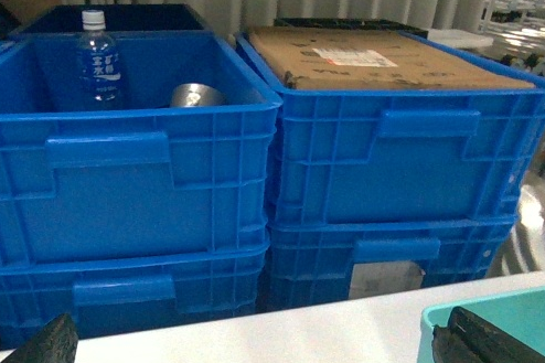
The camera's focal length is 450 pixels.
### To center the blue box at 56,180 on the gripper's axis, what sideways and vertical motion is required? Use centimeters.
15.5 cm to the left; 10.4 cm down.

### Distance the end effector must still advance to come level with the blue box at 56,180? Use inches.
Approximately 11.3 in.

